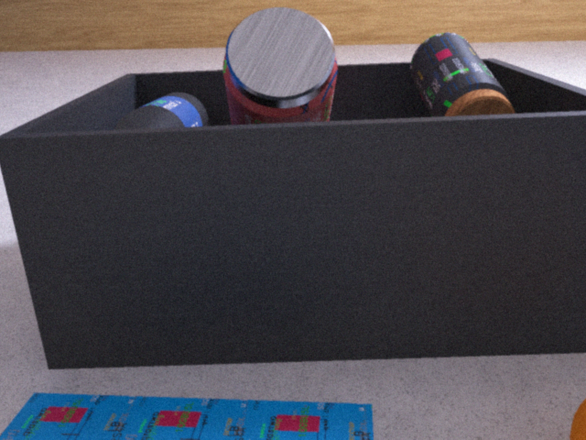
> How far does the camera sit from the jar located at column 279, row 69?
Approx. 16.1 inches.
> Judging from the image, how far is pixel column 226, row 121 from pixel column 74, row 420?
Approx. 15.9 inches.
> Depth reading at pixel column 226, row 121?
Approx. 25.1 inches.
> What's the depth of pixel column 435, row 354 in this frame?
Approx. 16.0 inches.
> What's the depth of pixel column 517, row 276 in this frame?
Approx. 15.1 inches.
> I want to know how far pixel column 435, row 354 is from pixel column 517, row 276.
Approx. 3.1 inches.
